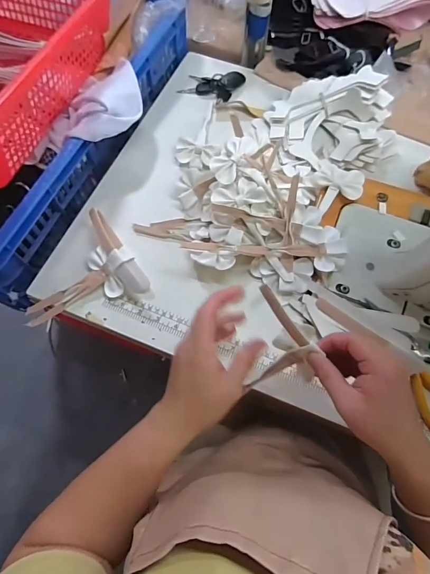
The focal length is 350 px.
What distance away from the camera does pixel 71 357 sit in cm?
113.8

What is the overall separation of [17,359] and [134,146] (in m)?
0.895

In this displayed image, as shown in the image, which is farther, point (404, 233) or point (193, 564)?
point (404, 233)

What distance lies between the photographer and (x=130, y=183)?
20.88 inches

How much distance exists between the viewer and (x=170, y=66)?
65.6 cm

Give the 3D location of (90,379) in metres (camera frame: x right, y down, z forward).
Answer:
(-0.402, 0.299, 1.120)

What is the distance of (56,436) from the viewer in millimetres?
1052

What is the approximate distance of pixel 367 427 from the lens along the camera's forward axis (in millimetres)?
303

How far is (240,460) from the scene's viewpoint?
0.397m

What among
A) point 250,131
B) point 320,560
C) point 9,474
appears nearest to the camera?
point 320,560

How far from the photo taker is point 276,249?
449 millimetres

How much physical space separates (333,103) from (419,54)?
30.0cm

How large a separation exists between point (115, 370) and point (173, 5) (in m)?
0.961

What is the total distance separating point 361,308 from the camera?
1.430 ft

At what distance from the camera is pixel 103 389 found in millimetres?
1113

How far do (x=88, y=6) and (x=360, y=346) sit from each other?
0.542 meters

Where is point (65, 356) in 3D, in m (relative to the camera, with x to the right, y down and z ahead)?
(-0.491, 0.228, 1.137)

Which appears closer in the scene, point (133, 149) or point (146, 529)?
point (146, 529)

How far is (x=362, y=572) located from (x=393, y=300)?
306mm

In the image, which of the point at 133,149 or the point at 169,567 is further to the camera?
the point at 133,149

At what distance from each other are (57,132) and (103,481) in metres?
0.489

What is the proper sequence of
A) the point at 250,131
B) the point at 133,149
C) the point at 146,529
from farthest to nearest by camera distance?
the point at 133,149 → the point at 250,131 → the point at 146,529

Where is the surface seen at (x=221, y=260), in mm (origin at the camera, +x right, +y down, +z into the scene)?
(9, -34, 451)
